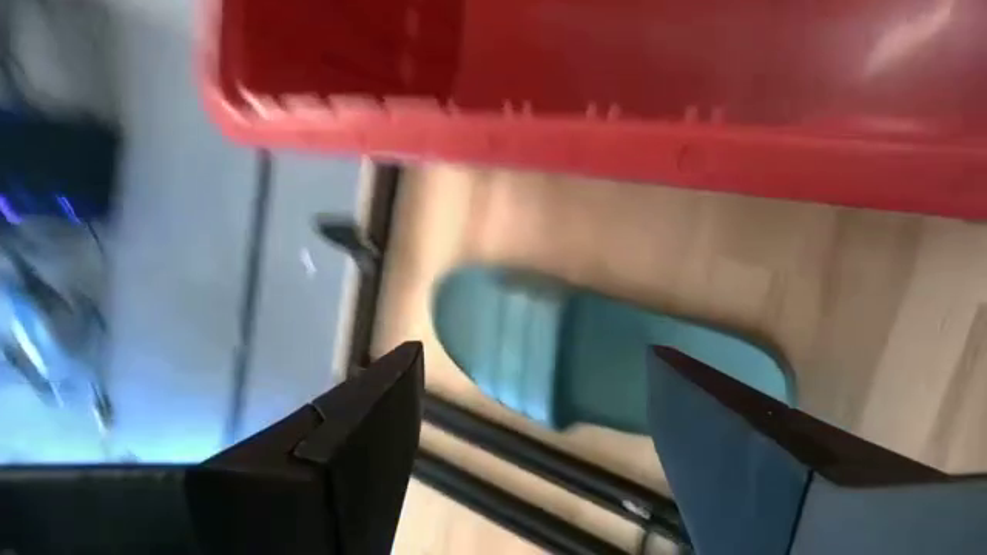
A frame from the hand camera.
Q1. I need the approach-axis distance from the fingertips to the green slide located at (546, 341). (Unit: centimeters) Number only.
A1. 22

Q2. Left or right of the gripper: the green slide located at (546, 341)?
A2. right

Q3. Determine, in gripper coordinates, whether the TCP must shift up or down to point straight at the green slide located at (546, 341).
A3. down

